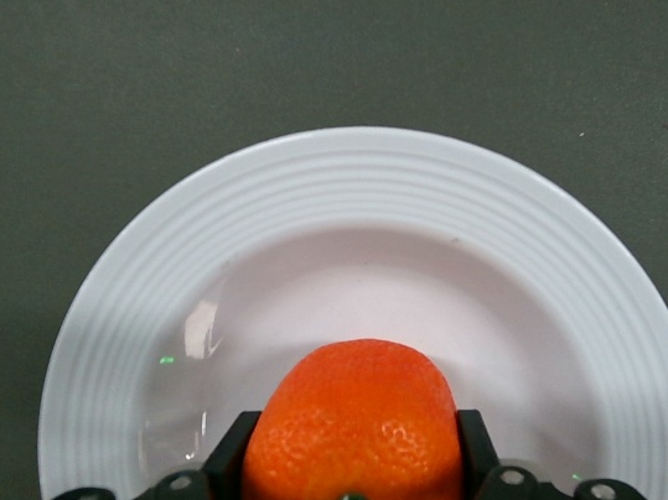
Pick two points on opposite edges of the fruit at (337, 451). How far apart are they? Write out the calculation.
Actual size ≈ 5.9 cm
Endpoints: (246, 451), (461, 451)
Apparent size = 461 - 246 = 215 px
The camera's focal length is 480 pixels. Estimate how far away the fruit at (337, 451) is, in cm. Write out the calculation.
Distance = focal length * actual size / apparent size = 480 * 5.9 / 215 = 13.2 cm
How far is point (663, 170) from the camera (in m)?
0.180
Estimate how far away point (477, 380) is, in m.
0.179
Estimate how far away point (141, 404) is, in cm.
16.7
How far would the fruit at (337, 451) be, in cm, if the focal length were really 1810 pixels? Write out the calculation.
Distance = focal length * actual size / apparent size = 1810 * 5.9 / 215 = 49.7 cm
